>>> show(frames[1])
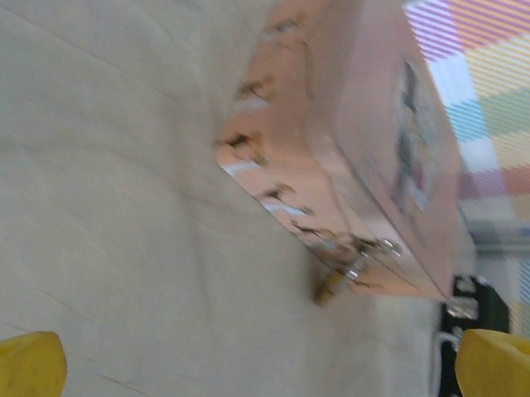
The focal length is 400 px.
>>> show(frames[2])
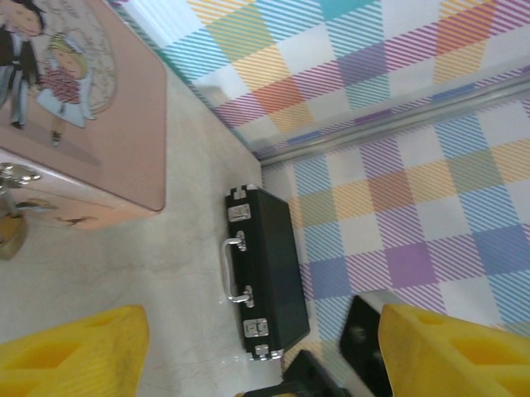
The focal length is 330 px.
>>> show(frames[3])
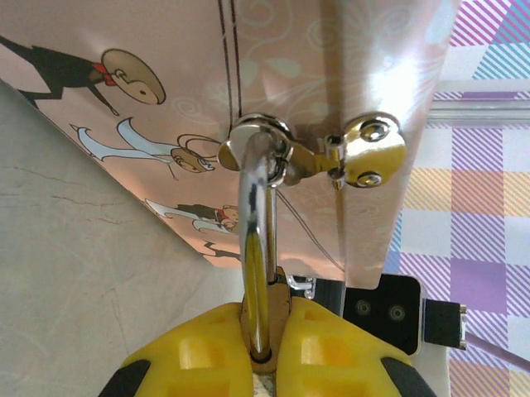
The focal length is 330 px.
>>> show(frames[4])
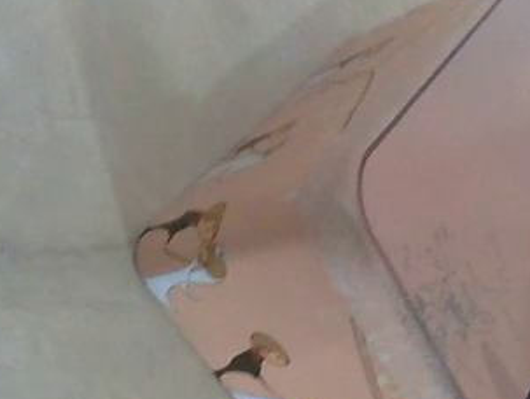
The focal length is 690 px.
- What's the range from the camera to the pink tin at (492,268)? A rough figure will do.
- Close to 185 mm.
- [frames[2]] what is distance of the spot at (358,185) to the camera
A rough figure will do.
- It's 794 mm away.
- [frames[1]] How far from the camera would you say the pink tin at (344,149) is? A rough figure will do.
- 218 mm from the camera.
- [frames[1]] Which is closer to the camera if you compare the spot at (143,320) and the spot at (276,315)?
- Closer: the spot at (143,320)
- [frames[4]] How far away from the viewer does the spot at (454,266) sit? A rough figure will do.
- About 170 mm from the camera.
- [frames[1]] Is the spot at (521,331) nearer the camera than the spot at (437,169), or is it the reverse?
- Looks like the spot at (437,169).
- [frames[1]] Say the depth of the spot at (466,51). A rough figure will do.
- Roughly 523 mm from the viewpoint.
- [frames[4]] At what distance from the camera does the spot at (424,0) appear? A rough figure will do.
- Estimated at 364 mm.
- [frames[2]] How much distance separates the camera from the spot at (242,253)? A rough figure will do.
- About 567 mm from the camera.
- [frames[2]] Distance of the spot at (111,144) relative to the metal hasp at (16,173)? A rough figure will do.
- Somewhere around 73 mm.
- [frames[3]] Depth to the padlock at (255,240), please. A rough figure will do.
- 66 mm from the camera.
